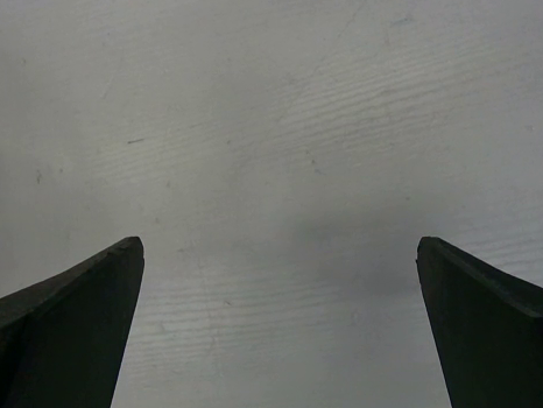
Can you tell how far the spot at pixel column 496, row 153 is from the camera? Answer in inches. 7.9 inches.
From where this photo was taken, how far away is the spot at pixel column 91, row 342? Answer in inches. Somewhere near 4.4 inches.
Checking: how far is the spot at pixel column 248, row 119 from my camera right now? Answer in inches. Close to 8.8 inches.
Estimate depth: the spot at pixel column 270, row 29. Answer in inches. Its depth is about 8.6 inches.
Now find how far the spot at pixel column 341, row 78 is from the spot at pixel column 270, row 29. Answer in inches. approx 1.7 inches
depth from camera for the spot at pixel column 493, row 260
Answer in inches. Approximately 8.1 inches.
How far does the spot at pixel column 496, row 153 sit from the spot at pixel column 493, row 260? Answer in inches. roughly 1.9 inches
